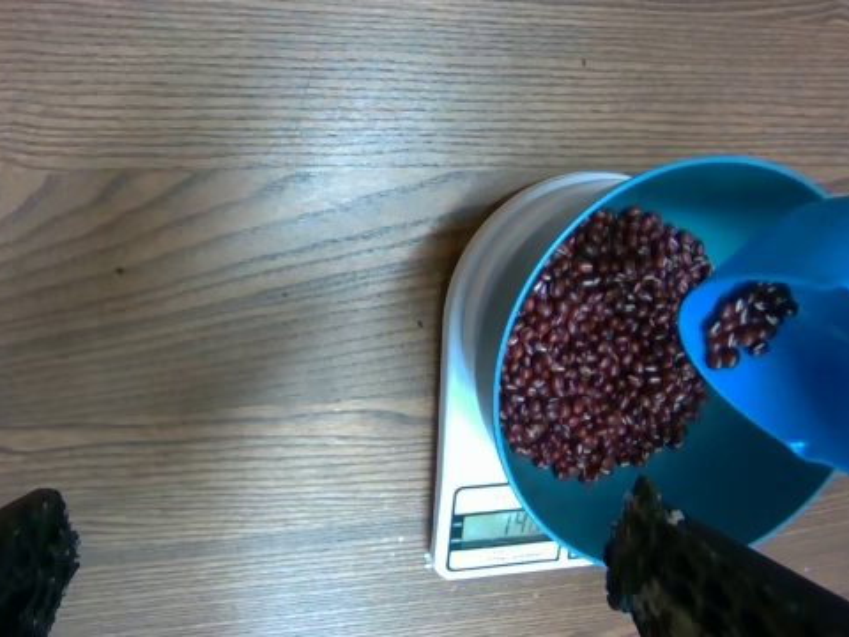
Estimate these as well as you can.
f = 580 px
Give me the in-plane correction for aiming the gripper at the scale seen at x=487, y=538.
=> 0.075 m right and 0.177 m down to line up with the scale seen at x=487, y=538.
Is the small blue scoop seen at x=825, y=391 further left than the gripper is?
=> nope
how much further does the gripper need to advance to be level with the small blue scoop seen at x=825, y=391
=> Something like 0.085 m.
Side offset from my fingertips to the bowl seen at x=731, y=478?
=> That's 0.176 m right.
